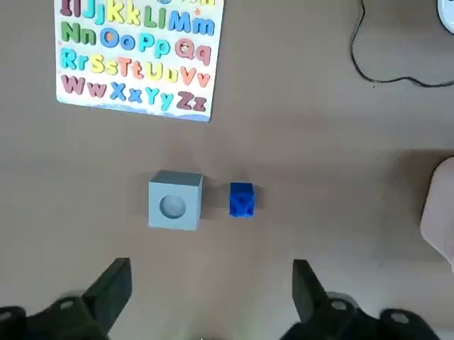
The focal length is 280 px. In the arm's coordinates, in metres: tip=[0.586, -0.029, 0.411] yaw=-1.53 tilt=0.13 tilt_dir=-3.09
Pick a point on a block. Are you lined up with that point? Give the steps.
Block: pixel (174, 191)
Spot straight below the gripper: (227, 147)
Offset right in the picture ~ -0.096 m
Offset up in the picture ~ -0.069 m
Picture right, in the arm's axes = (cos(yaw), sin(yaw)) = (cos(-1.53), sin(-1.53)) = (0.041, -0.999)
Picture up, in the arm's axes = (-sin(yaw), cos(yaw)) = (0.999, 0.041)
Move = offset right * picture right + offset up * picture up = -0.096 * (0.041, -0.999) + (-0.069) * (0.999, 0.041) = (-0.073, 0.093) m
Goal = tip + move = (0.586, -0.029) + (-0.073, 0.093) = (0.513, 0.064) m
Distance to move = sqrt((-0.073)**2 + 0.093**2) = 0.118 m
Lined up (within 0.02 m)? 0.118 >= 0.02, so no
